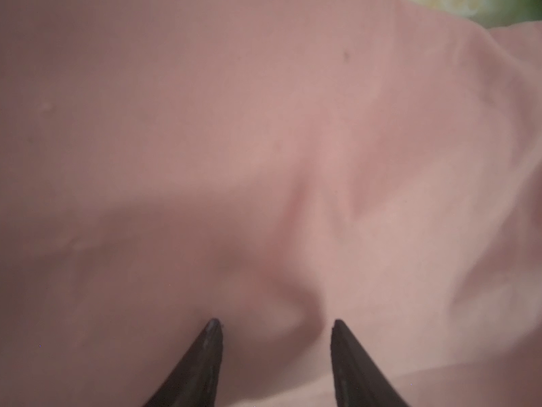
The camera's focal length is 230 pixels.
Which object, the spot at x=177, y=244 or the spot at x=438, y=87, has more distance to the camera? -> spot at x=438, y=87
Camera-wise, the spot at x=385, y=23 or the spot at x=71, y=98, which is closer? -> spot at x=71, y=98
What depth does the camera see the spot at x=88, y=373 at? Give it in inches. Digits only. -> 3.2
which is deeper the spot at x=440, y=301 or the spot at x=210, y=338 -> spot at x=440, y=301
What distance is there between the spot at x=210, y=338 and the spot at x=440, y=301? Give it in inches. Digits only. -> 4.7
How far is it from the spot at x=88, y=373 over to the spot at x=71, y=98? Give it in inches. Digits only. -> 3.7
